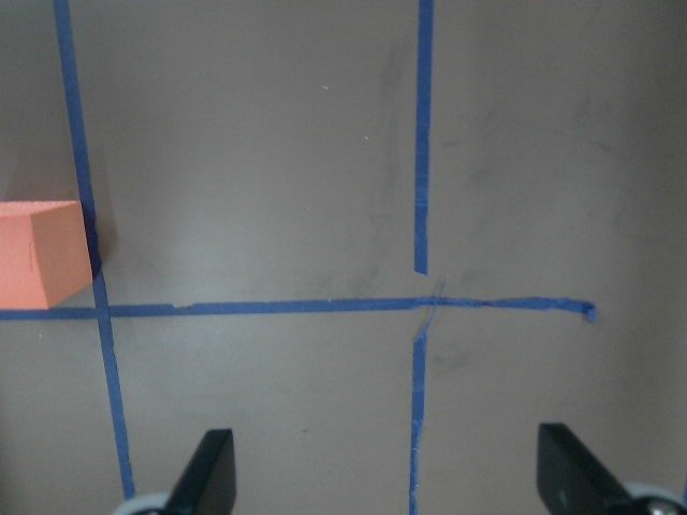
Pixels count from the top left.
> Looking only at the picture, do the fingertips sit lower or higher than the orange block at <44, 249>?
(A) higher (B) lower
B
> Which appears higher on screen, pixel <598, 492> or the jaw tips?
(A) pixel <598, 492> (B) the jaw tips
B
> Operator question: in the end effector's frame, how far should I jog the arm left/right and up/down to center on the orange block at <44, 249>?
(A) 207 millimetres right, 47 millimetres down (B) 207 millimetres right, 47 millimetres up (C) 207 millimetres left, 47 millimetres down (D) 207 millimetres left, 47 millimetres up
D
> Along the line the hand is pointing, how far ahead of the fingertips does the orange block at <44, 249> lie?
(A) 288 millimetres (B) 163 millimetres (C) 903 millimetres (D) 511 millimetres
B
